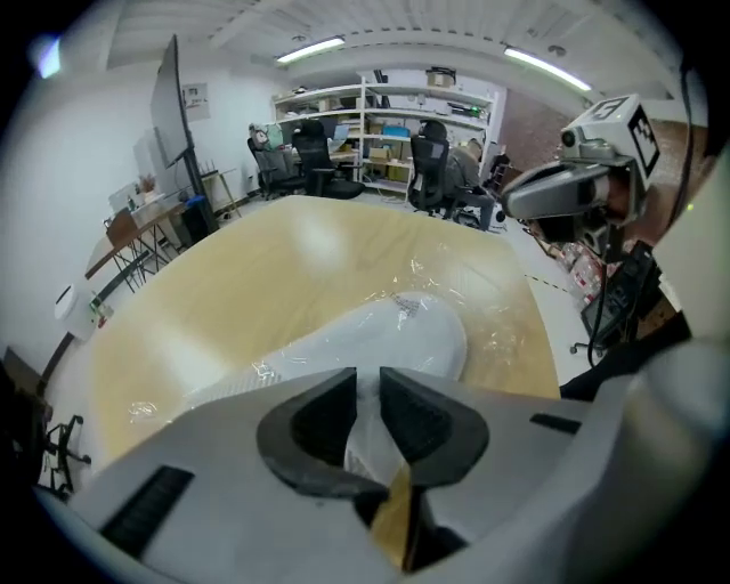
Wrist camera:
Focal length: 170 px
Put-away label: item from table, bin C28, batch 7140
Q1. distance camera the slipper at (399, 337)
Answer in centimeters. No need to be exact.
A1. 13 cm.

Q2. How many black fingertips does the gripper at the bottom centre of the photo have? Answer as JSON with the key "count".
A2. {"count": 2}

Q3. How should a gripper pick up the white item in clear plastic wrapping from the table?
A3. Grip it gently but firmly through the wrapping, taking care not to tear the plastic or let it slip.

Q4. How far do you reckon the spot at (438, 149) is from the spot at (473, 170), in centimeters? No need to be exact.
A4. 47 cm.

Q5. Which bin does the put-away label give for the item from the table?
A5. The label gives bin C28.

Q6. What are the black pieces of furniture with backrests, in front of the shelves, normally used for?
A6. Sitting on

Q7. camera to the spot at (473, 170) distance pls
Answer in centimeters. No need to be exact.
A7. 134 cm.

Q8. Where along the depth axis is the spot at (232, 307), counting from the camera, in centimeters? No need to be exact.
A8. 17 cm.

